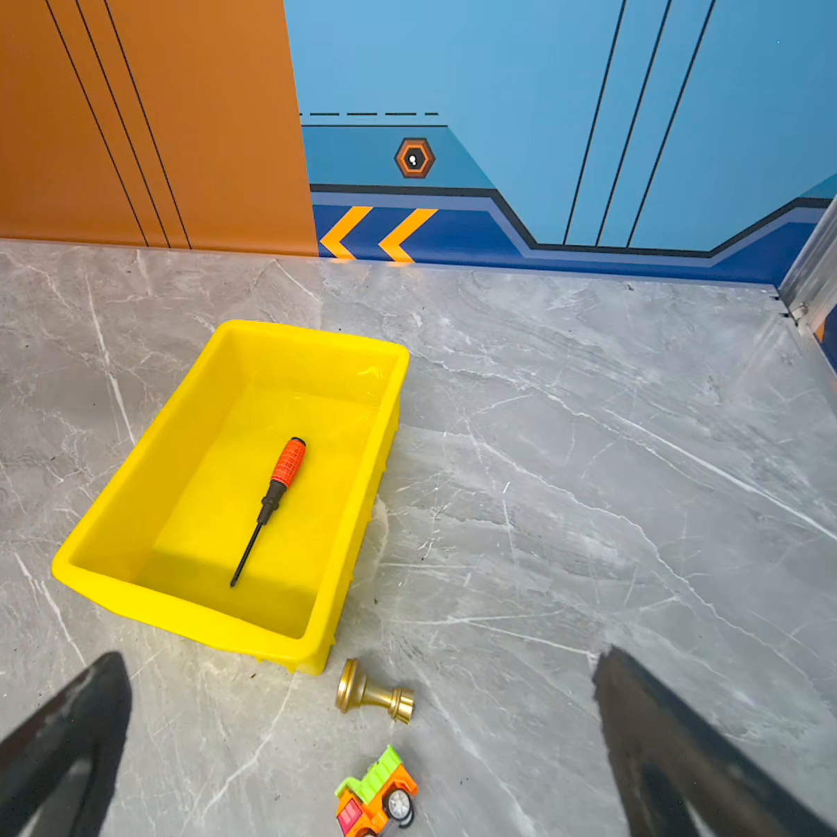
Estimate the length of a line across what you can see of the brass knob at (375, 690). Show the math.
Actual span ~ 4.5 cm
Opposite edges: (338, 684), (413, 697)
Span in pixels = sqrt((413 - 338)**2 + (697 - 684)**2) = 76 px
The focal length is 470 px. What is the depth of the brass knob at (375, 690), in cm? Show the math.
Distance = focal length * actual span / span in pixels = 470 * 4.5 / 76 = 27.8 cm
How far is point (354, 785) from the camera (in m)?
0.248
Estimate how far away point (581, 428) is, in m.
0.415
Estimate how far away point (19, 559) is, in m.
0.375
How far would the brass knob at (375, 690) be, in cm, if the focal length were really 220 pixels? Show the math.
Distance = focal length * actual span / span in pixels = 220 * 4.5 / 76 = 13.0 cm
